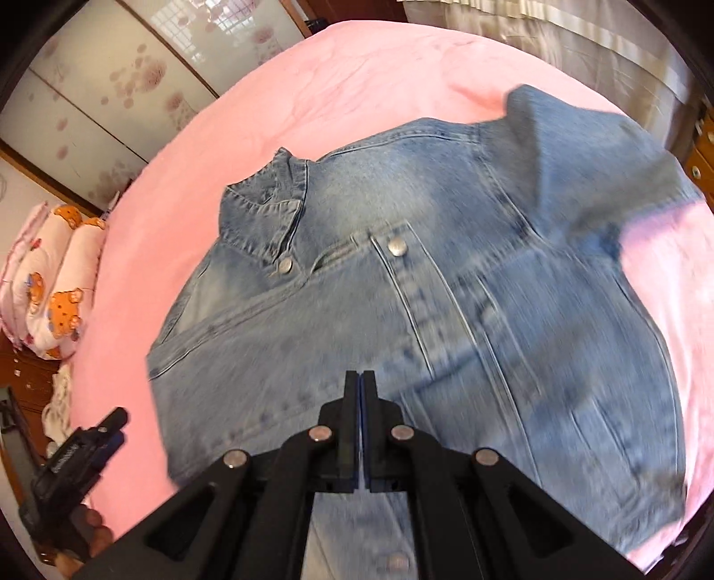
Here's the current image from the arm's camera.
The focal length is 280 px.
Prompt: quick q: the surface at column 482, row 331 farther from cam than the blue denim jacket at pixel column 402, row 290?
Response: No

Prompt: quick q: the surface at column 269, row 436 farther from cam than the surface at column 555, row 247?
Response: Yes

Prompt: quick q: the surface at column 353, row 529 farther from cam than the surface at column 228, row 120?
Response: No

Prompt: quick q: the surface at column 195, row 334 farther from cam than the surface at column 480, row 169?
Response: Yes

